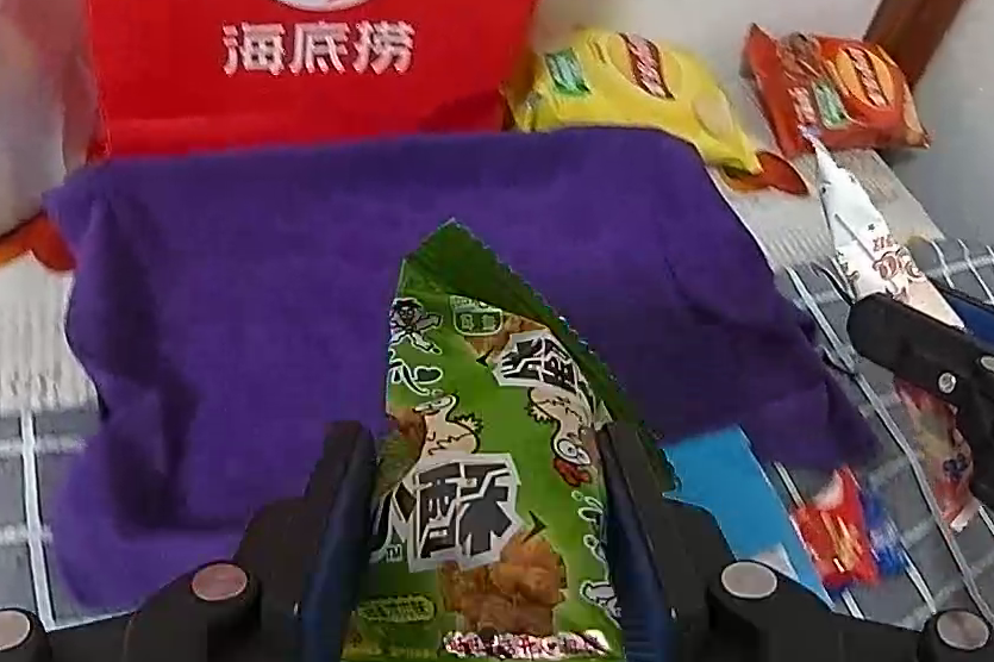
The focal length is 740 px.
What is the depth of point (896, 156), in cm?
69.0
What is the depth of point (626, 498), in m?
0.093
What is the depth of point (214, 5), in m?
0.314
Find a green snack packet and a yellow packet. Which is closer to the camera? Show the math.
Green snack packet: pixel (489, 609), depth: about 8.4 cm
Yellow packet: pixel (608, 76), depth: about 47.1 cm
Comparison: 8.4 < 47.1
Closer to the camera: green snack packet
